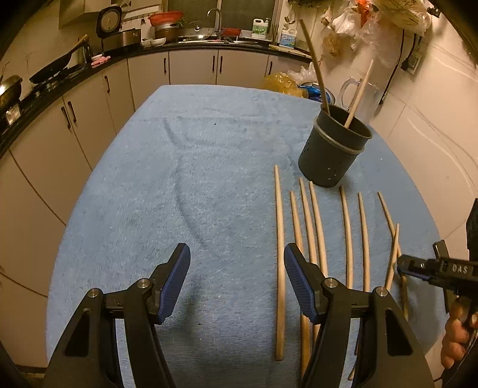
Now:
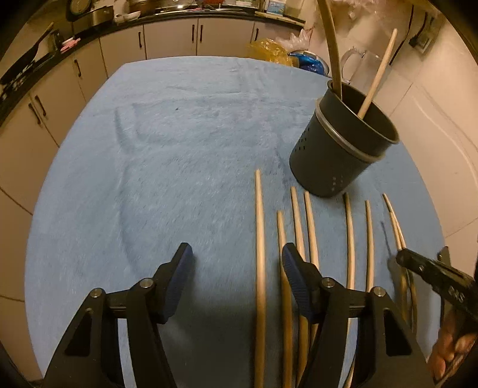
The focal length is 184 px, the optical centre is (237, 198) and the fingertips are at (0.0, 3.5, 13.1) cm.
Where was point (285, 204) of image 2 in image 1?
[295, 188]
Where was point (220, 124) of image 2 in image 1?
[248, 137]
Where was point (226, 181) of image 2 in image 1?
[254, 170]
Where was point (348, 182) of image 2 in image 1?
[342, 175]
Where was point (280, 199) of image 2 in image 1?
[292, 185]
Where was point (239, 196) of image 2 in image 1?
[263, 180]
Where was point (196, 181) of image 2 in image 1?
[233, 169]
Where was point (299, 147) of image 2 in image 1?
[304, 150]
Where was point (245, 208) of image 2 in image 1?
[268, 187]
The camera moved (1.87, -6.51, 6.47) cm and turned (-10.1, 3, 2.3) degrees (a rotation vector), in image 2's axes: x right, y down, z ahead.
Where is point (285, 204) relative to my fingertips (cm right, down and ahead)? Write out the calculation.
Match in image 1: (295, 188)
Lens distortion: small
Without the rotation = (295, 188) rotated by (10.1, -3, -2.3) degrees = (285, 153)
Parallax in y = 153 − 204 = -51 px
Pixels from centre = 153 − 198 = -45 px
Depth = (focal length × move down − pixels from centre × move ahead) / parallax = (184 × (-6.51) − (-45) × 6.47) / (-51) = (-1197.84 − (-291.15)) / (-51) = -906.69 / (-51) = 17.8 cm
Right of the camera = (x − centre x) × depth / focal length = (285 − 237) × 17.8 / 184 = 4.6 cm
Down from the camera = (y − centre y) × depth / focal length = (204 − 198) × 17.8 / 184 = 0.6 cm
Offset = (right, down, depth) − fingertips = (4.6, 0.6, 17.8) − (0.0, 3.5, 13.1) = (4.6, -2.9, 4.7) cm
Would closing now pinch that exact spot? no
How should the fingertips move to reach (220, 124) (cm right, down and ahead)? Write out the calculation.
Match in image 1: (248, 137)
Lens distortion: small
Without the rotation = (248, 137) rotated by (10.1, -3, -2.3) degrees = (235, 98)
Parallax in y = 98 − 124 = -26 px
Pixels from centre = 98 − 198 = -100 px
Depth = (focal length × move down − pixels from centre × move ahead) / parallax = (184 × (-6.51) − (-100) × 6.47) / (-26) = (-1197.84 − (-647)) / (-26) = -550.84 / (-26) = 21.2 cm
Right of the camera ≈ -2.1 cm
Down from the camera ≈ -9.1 cm
Offset = (right, down, depth) − fingertips = (-2.1, -9.1, 21.2) − (0.0, 3.5, 13.1) = (-2.1, -12.6, 8.1) cm
Would closing now pinch that exact spot? no
